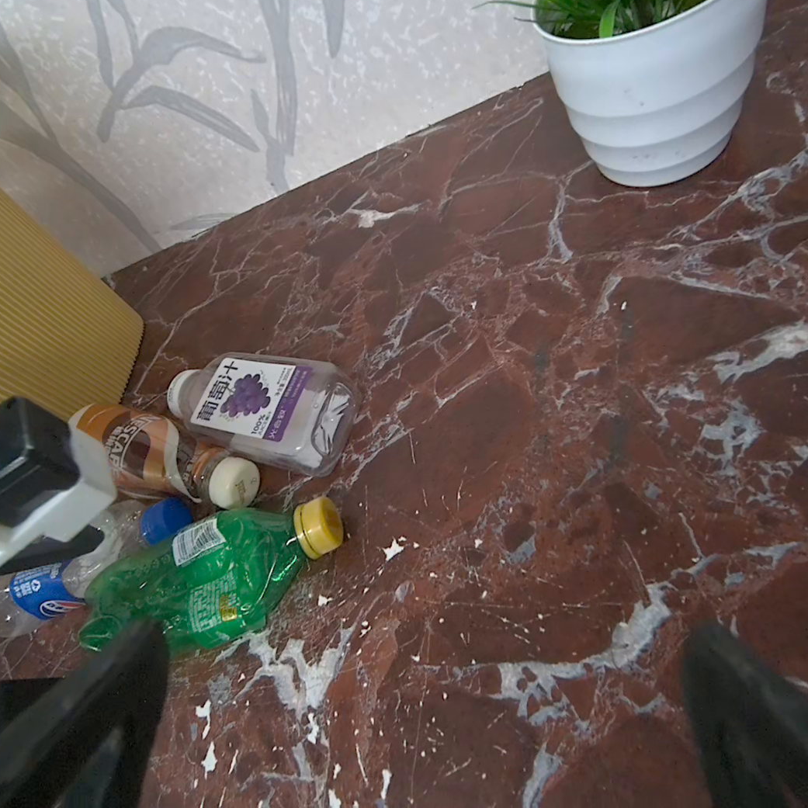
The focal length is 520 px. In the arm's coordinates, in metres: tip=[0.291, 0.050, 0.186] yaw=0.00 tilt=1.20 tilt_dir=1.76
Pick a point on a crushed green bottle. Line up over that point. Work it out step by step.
Crushed green bottle: pixel (210, 583)
Where the gripper would land: (596, 735)
Gap right in the image ~ -0.204 m
Gap up in the image ~ 0.077 m
Image right, in the arm's axes = (cos(yaw), sin(yaw)) = (cos(0.00), sin(0.00)) = (1.000, 0.000)
Image up, in the arm's axes = (-sin(yaw), cos(yaw)) = (0.000, 1.000)
Move = gap right * image right + gap up * image up = -0.204 * (1.000, 0.000) + 0.077 * (0.000, 1.000) = (-0.204, 0.077) m
New position = tip + move = (0.291, 0.050) + (-0.204, 0.077) = (0.087, 0.127) m
Distance to move = sqrt((-0.204)**2 + 0.077**2) = 0.218 m
Lined up already (within 0.02 m)? 0.218 >= 0.02, so no
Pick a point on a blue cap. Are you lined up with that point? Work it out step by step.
Blue cap: pixel (168, 514)
Where the gripper would land: (596, 735)
Gap right in the image ~ -0.256 m
Gap up in the image ~ 0.127 m
Image right, in the arm's axes = (cos(yaw), sin(yaw)) = (cos(0.00), sin(0.00)) = (1.000, 0.000)
Image up, in the arm's axes = (-sin(yaw), cos(yaw)) = (0.000, 1.000)
Move = gap right * image right + gap up * image up = -0.256 * (1.000, 0.000) + 0.127 * (0.000, 1.000) = (-0.256, 0.127) m
New position = tip + move = (0.291, 0.050) + (-0.256, 0.127) = (0.035, 0.177) m
Distance to move = sqrt((-0.256)**2 + 0.127**2) = 0.286 m
Lined up (within 0.02 m)? 0.286 >= 0.02, so no
